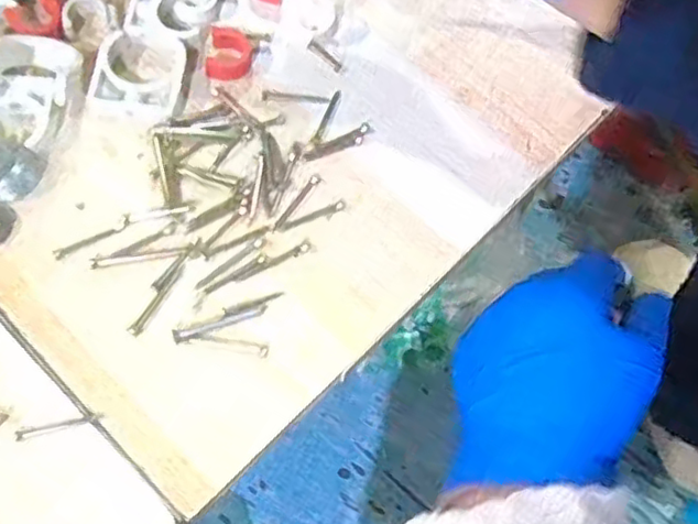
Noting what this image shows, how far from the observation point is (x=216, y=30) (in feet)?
1.10

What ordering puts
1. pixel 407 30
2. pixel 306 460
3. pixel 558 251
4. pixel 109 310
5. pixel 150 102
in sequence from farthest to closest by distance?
pixel 558 251
pixel 306 460
pixel 407 30
pixel 150 102
pixel 109 310

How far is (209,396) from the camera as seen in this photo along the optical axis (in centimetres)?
27.8

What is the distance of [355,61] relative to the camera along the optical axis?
1.121 ft

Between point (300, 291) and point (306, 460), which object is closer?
point (300, 291)

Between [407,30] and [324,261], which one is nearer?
[324,261]

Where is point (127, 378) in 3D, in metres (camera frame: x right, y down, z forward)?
(-0.087, 0.045, 0.279)

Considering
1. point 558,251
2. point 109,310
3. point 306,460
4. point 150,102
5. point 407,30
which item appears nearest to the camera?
point 109,310

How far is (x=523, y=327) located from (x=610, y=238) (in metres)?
0.59

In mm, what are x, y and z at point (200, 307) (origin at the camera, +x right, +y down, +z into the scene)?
(-60, 19, 289)

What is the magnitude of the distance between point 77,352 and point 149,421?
40mm

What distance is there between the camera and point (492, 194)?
320 mm

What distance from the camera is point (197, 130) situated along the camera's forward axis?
1.044 feet

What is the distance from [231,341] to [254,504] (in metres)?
0.46

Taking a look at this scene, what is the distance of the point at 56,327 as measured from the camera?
0.28 meters

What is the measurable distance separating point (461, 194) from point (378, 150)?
0.04 metres

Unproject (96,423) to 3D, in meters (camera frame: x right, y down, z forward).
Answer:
(-0.096, 0.062, 0.272)

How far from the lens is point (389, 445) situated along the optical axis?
72.5 centimetres

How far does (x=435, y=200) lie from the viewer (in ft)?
1.04

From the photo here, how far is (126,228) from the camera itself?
302 millimetres

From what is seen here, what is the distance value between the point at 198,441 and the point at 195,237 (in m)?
0.09

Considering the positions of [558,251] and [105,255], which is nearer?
[105,255]

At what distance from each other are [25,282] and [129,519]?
0.10 m
